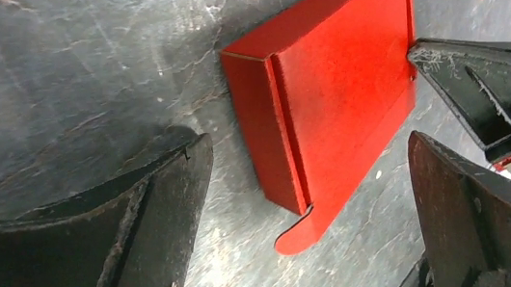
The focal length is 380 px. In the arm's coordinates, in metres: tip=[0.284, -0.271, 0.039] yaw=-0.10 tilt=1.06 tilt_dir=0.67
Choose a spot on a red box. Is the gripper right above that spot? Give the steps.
Red box: pixel (320, 78)
Where the gripper would land: (297, 141)
Gap right in the image ≈ 0.014 m
Gap up in the image ≈ 0.024 m
Image right, in the arm's axes = (cos(yaw), sin(yaw)) = (cos(-0.10), sin(-0.10)) = (0.995, -0.100)
Image up, in the arm's axes = (-sin(yaw), cos(yaw)) = (0.100, 0.995)
Move = gap right × image right + gap up × image up = 0.014 × (0.995, -0.100) + 0.024 × (0.100, 0.995) = (0.016, 0.022) m
Target = tip + move = (0.284, -0.271) + (0.016, 0.022) = (0.300, -0.249) m
Length of the move = √(0.016² + 0.022²) = 0.027 m
Lined up (within 0.02 m)? 0.027 ≥ 0.02, so no
